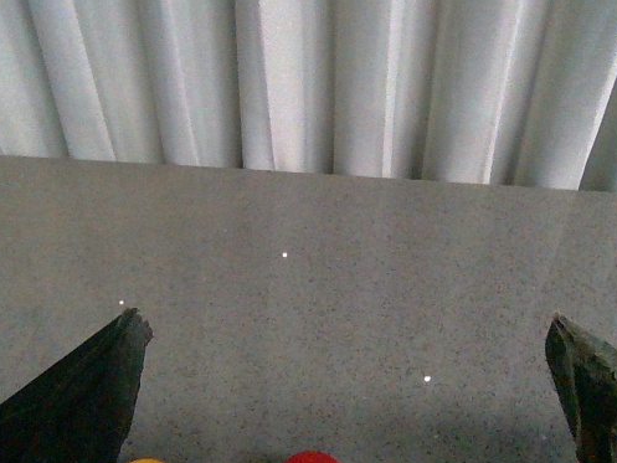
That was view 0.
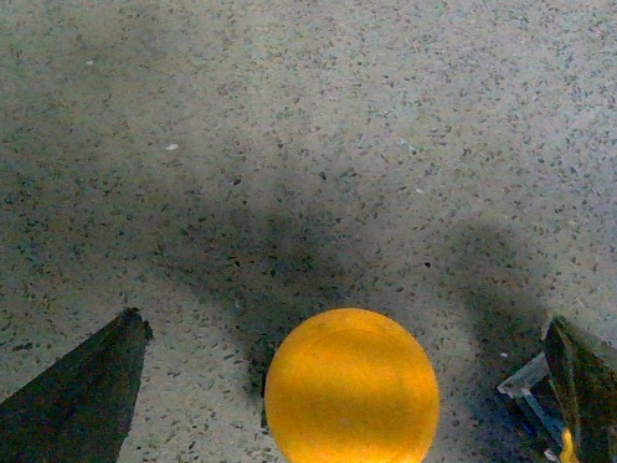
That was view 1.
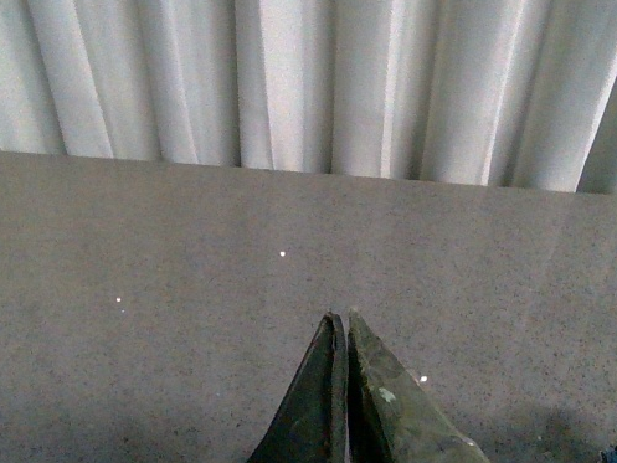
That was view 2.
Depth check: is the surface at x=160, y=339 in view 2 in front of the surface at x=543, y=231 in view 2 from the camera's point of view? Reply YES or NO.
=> YES
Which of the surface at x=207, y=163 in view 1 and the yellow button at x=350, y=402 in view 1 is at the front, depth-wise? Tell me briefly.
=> The yellow button at x=350, y=402 in view 1 is nearer the lens.
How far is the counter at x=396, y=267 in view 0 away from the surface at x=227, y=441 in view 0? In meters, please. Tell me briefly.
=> 0.259 m
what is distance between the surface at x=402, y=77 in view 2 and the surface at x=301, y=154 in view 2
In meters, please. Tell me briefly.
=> That's roughly 0.167 m.
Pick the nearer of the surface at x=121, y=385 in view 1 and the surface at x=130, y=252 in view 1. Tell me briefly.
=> The surface at x=121, y=385 in view 1 is in front.
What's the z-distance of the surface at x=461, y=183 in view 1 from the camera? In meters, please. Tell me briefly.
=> About 0.212 m from the camera.
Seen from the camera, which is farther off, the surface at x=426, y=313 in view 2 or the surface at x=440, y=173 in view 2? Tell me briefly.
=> The more distant is the surface at x=440, y=173 in view 2.
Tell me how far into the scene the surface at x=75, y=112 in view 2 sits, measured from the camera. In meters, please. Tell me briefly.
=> Depth: 0.668 m.
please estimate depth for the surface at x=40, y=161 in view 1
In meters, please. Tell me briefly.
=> Close to 0.198 m.
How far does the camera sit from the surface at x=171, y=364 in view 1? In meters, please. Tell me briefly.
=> About 0.177 m from the camera.
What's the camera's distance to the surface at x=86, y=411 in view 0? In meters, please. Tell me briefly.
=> Estimated at 0.077 m.
